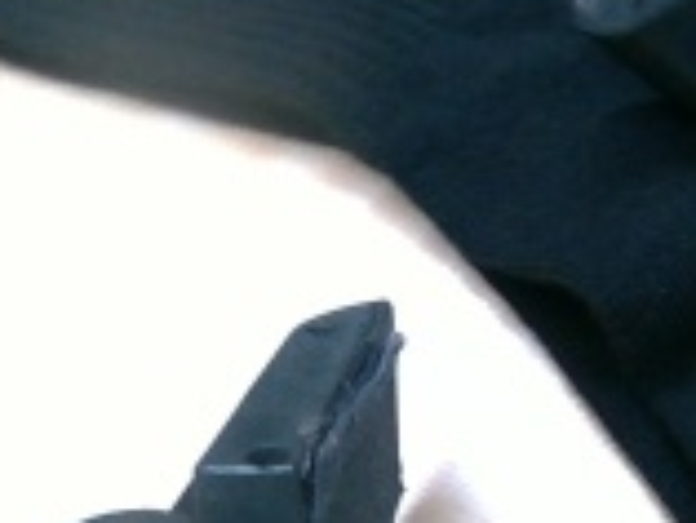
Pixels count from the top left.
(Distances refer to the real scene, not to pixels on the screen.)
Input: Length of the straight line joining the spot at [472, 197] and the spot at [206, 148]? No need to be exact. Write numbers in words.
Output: four centimetres
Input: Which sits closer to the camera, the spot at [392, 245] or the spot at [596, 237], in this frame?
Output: the spot at [596, 237]
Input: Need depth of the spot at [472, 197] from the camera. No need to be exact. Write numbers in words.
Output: twelve centimetres
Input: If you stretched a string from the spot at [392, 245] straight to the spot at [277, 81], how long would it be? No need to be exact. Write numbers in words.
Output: three centimetres
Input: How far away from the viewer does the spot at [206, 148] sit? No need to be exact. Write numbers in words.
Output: fourteen centimetres
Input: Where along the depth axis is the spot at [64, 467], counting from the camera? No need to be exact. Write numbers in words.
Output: twelve centimetres
